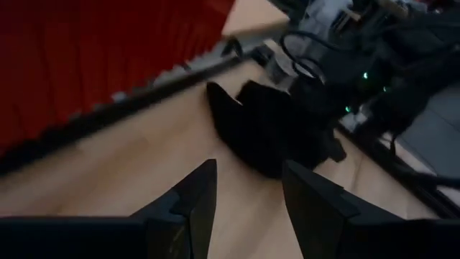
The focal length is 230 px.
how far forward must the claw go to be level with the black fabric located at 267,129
Looks like 289 millimeters.
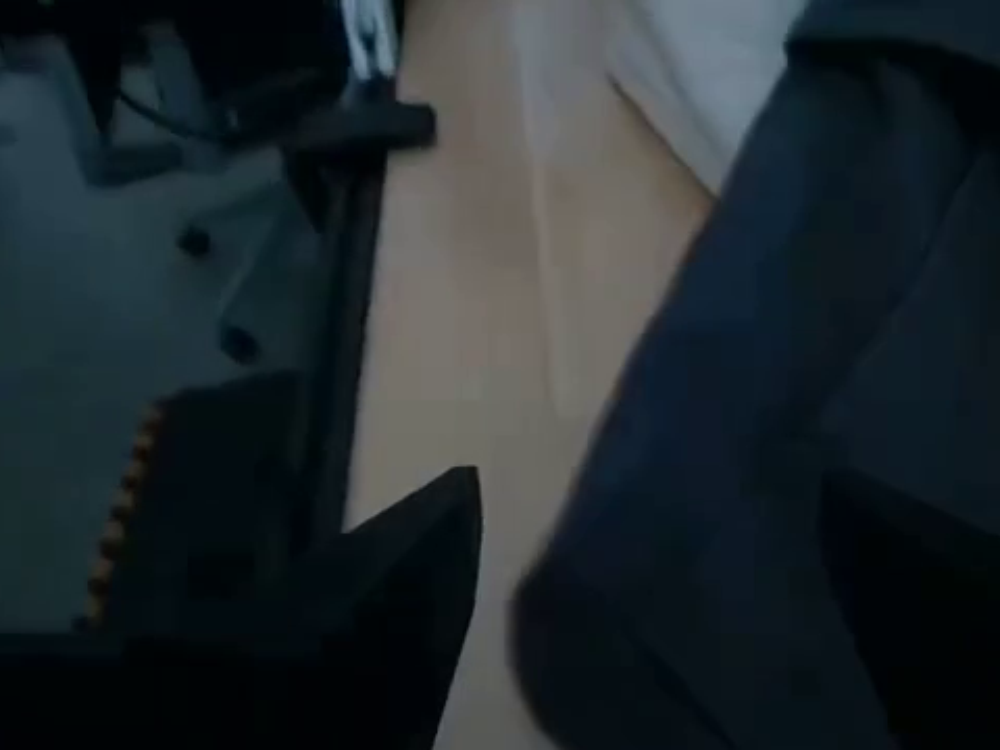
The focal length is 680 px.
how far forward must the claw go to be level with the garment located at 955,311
Looks like 86 millimeters.
